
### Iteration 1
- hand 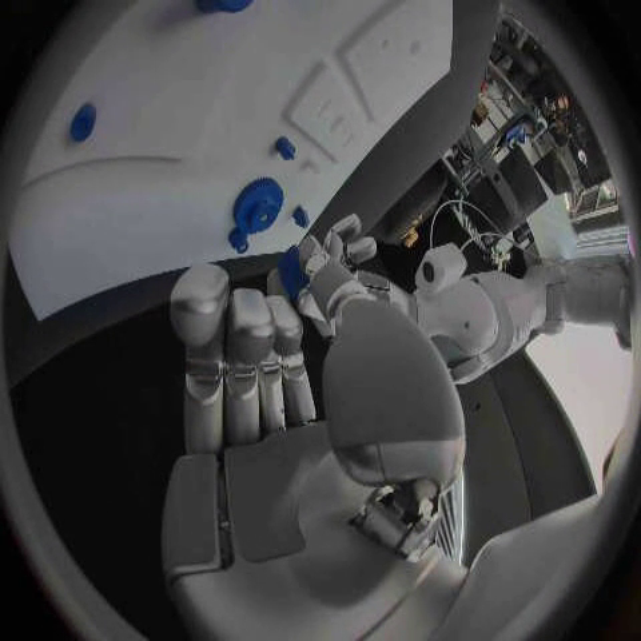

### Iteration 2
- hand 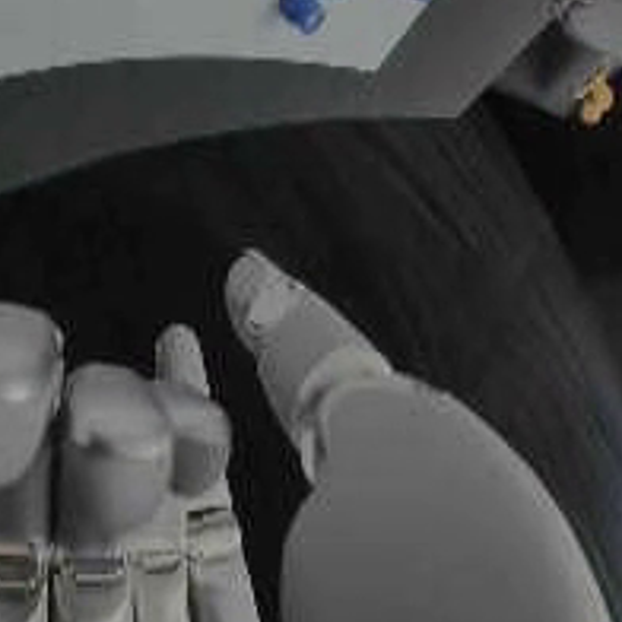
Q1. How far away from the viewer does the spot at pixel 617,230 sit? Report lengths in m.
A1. 2.162 metres

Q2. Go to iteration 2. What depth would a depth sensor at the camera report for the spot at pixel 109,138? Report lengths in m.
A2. 0.228 metres

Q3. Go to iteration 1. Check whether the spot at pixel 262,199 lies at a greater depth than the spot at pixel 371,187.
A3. no

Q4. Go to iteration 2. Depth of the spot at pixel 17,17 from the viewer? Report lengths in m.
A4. 0.127 metres

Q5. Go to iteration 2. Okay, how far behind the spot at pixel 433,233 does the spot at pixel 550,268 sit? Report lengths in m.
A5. 0.524 metres

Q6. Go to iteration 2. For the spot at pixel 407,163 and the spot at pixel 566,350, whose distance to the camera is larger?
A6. the spot at pixel 566,350

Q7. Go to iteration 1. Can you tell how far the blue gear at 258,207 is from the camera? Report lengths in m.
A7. 0.167 metres

